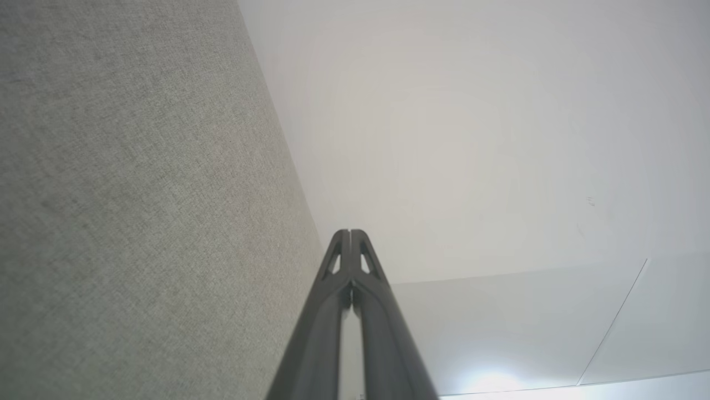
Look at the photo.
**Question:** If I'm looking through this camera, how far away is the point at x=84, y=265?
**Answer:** 0.117 metres

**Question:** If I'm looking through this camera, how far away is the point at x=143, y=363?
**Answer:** 0.136 metres

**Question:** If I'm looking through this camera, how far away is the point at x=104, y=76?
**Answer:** 0.137 metres

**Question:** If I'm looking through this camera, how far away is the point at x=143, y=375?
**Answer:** 0.136 metres

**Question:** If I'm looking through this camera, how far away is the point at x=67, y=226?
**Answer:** 0.113 metres

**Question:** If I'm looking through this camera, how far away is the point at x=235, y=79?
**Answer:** 0.270 metres

